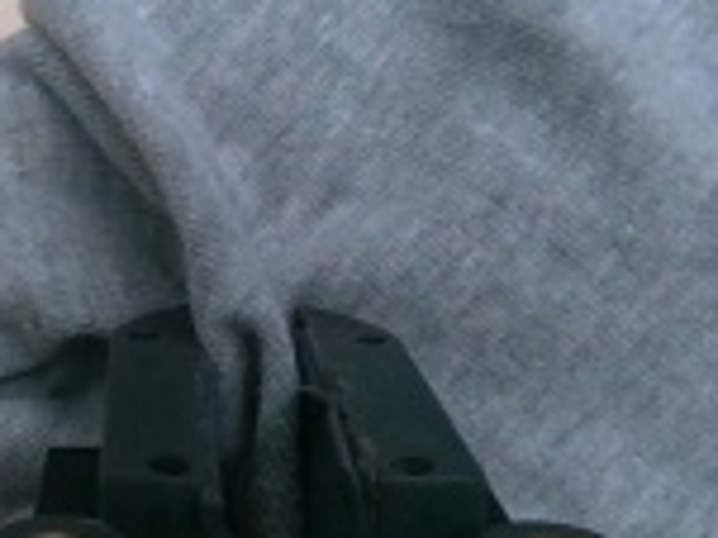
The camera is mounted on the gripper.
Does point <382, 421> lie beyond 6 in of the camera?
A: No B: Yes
A: No
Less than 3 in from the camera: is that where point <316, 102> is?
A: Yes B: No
B: No
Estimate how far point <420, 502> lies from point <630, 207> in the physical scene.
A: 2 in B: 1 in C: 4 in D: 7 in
A: 2 in
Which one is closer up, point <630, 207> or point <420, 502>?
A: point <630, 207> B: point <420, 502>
B: point <420, 502>
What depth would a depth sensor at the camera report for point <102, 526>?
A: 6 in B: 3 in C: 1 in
B: 3 in
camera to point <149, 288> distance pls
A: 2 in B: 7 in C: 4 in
C: 4 in
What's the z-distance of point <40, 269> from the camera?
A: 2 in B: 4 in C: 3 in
B: 4 in
